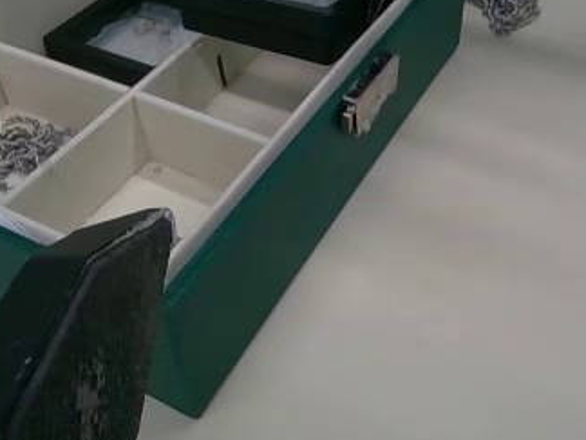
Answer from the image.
What is the distance between the camera and the point at (422,158)?
From where the picture was taken, the point at (422,158) is about 29.0 centimeters away.

Quick one: the point at (185,419) or the point at (91,326), which is farther out from the camera?
Comparing how far the point at (91,326) and the point at (185,419) are from the camera, the farther is the point at (185,419).

Tell me the distance from the viewpoint to the point at (360,250).
The depth at the point at (360,250) is 26.0 centimeters.

Estimate how far from the lens the point at (122,49) is.
The depth at the point at (122,49) is 32.6 centimeters.

Does the point at (212,131) sit beyond the 60 centimeters mark from the camera? (yes/no)
no

